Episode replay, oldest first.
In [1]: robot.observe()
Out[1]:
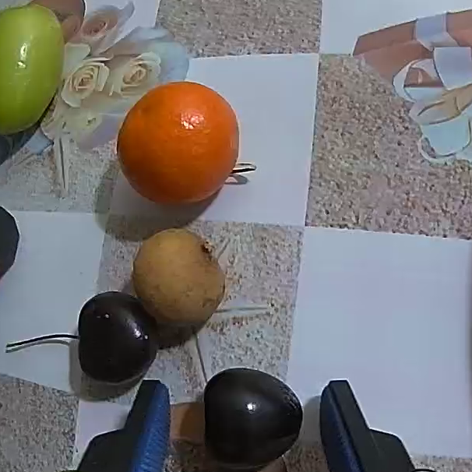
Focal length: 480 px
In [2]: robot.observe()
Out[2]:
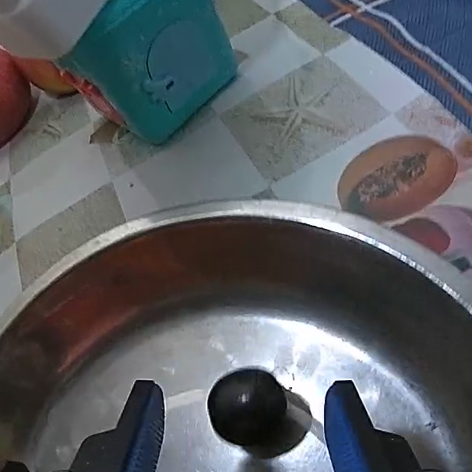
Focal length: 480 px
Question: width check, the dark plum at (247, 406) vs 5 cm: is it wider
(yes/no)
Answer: No.

